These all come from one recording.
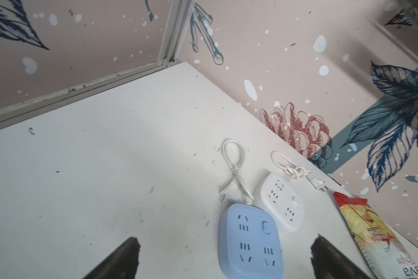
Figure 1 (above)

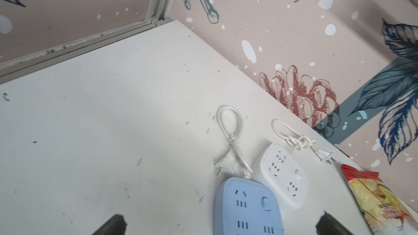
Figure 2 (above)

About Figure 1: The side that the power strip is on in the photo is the right.
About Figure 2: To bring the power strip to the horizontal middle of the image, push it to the left.
